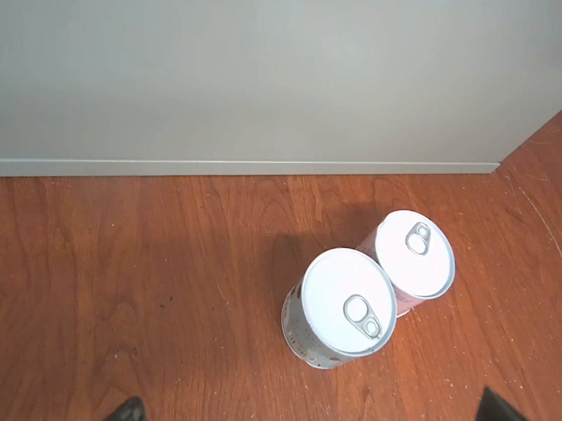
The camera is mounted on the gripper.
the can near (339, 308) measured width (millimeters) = 74
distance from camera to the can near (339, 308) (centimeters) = 24.1
